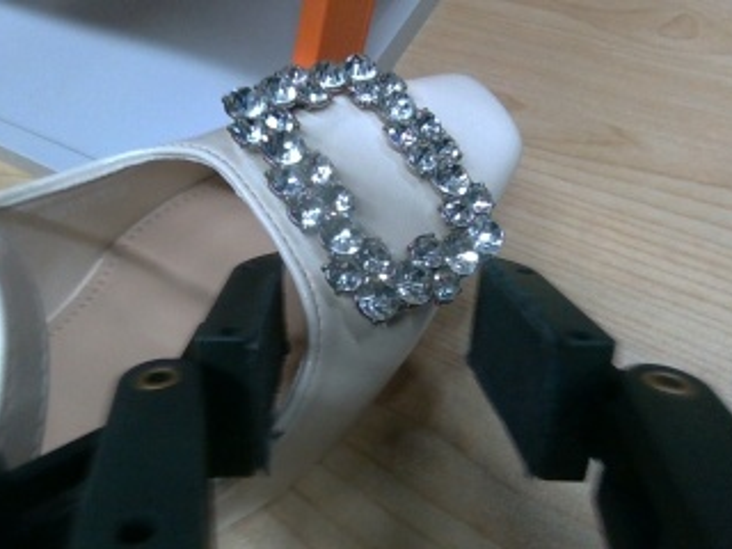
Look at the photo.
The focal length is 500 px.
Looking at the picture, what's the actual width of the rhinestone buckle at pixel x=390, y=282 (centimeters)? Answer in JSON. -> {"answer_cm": 5}
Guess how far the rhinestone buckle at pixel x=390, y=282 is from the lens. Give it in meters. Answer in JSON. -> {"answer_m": 0.09}
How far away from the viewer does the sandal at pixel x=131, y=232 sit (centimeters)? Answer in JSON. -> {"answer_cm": 13}
